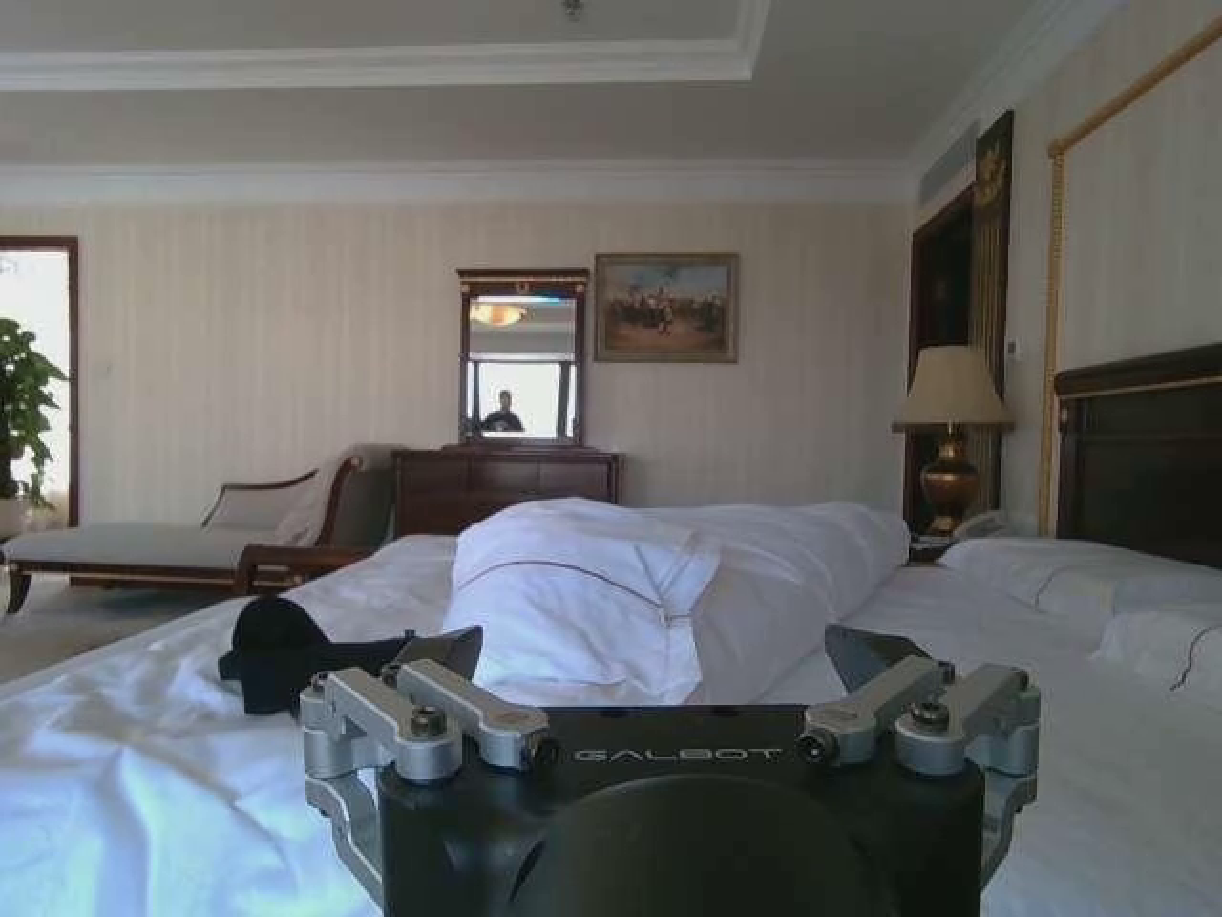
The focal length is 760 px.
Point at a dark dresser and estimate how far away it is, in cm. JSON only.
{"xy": [447, 488], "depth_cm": 385.9}
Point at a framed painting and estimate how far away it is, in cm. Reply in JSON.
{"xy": [663, 306], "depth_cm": 422.2}
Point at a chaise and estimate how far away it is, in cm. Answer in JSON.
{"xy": [337, 505], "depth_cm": 365.9}
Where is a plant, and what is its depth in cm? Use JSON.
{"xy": [31, 421], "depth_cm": 481.8}
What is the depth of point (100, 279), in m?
4.430
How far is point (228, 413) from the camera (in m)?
4.418
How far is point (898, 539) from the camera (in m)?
1.855
